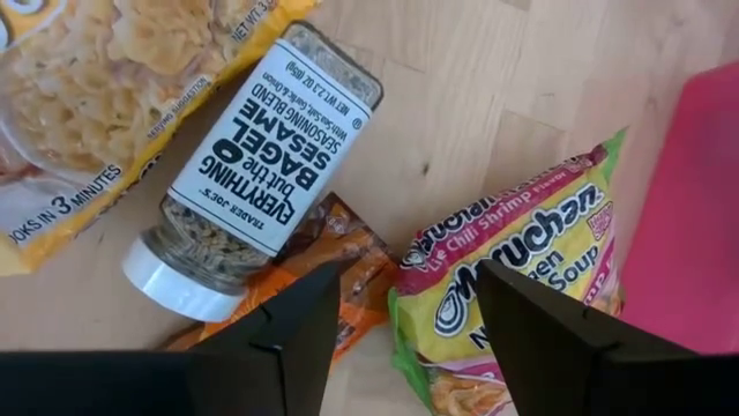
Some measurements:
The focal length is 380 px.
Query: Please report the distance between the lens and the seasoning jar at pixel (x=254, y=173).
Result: 12.5 centimetres.
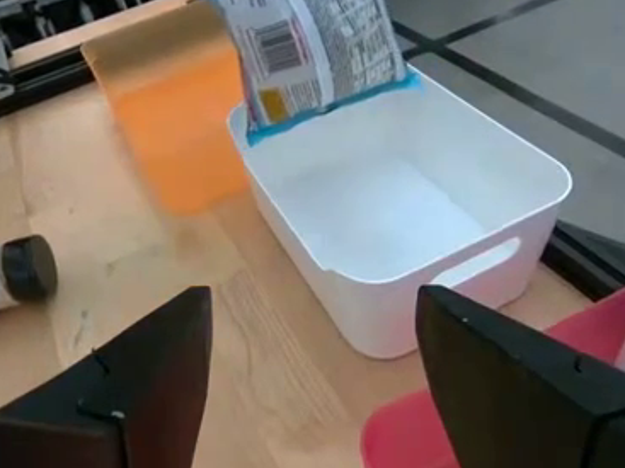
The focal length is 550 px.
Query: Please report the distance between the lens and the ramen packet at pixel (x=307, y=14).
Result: 30.9 centimetres.
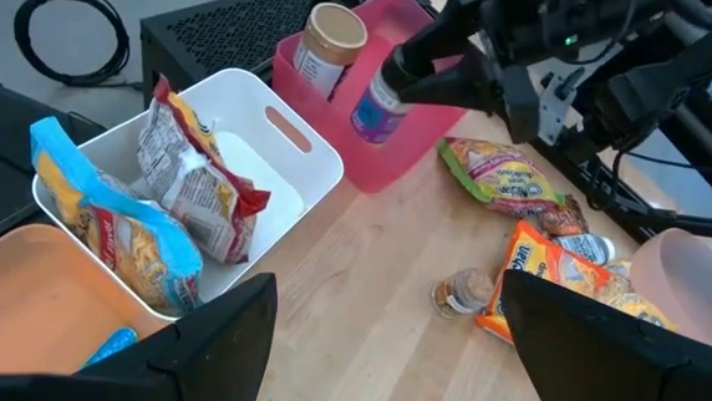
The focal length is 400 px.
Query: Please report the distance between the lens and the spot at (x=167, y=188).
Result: 26.8 centimetres.
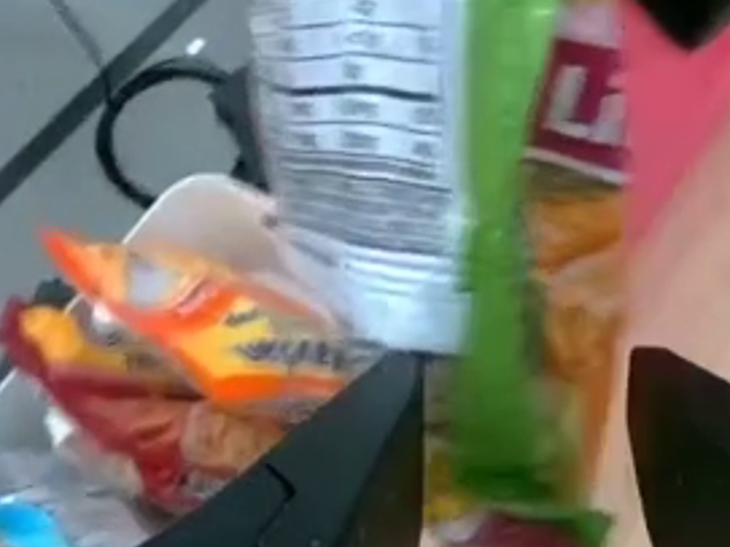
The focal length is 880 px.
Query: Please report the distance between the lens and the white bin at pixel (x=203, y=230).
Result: 44.8 centimetres.
